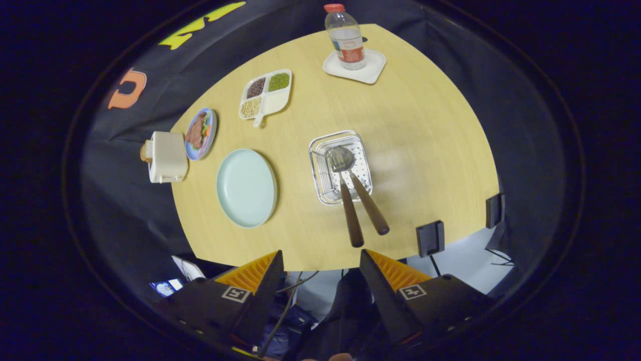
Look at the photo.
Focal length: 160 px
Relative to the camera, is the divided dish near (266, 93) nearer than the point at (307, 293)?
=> yes
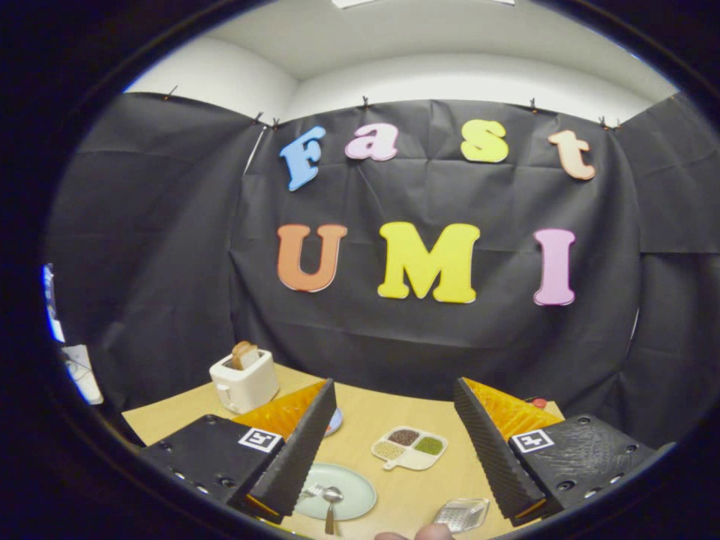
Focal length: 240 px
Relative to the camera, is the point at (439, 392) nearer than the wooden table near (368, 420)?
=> no
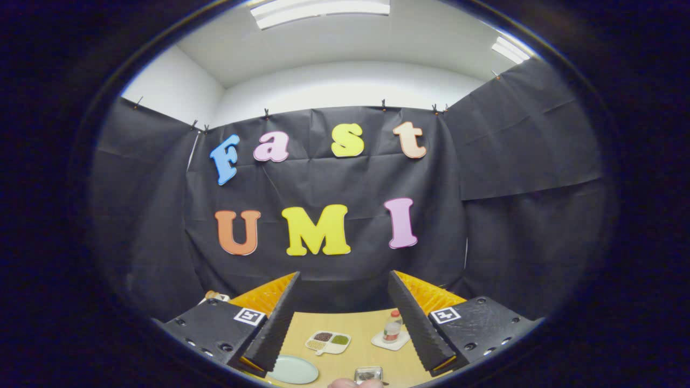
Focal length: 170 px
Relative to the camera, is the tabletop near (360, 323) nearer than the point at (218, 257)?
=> yes
